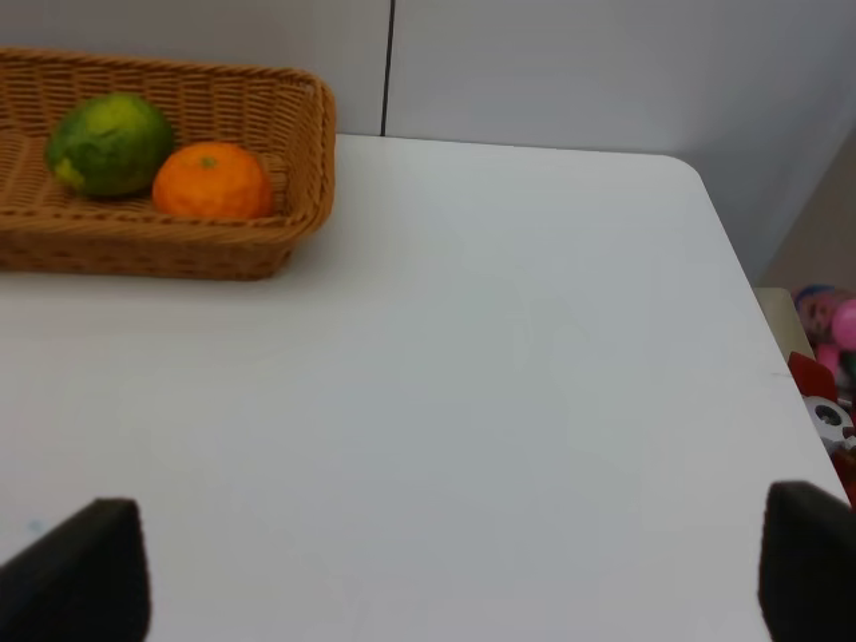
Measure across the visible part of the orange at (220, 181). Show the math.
Real span ≈ 7.4 cm
Opposite edges: (154, 181), (272, 181)
Span in pixels = 272 − 154 = 118 px
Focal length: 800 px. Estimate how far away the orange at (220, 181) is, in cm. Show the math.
Distance from the camera = focal length × real span / span in pixels = 800 × 7.4 / 118 = 50.2 cm
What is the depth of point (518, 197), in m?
0.659
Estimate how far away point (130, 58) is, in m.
0.606
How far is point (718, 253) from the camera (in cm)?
63.4
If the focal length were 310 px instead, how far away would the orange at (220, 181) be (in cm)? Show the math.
Distance from the camera = focal length × real span / span in pixels = 310 × 7.4 / 118 = 19.4 cm
